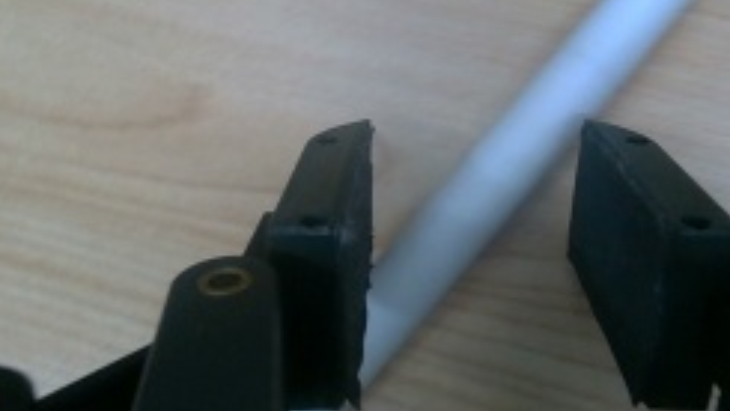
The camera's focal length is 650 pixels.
- measured depth of the slim white pen at (555, 105): 4.2 in
- direct distance the slim white pen at (555, 105)–point (90, 201): 3.7 in
- nearest to cam (point (90, 201)|point (564, 186)): point (564, 186)
- point (49, 153) z-depth: 5.5 in
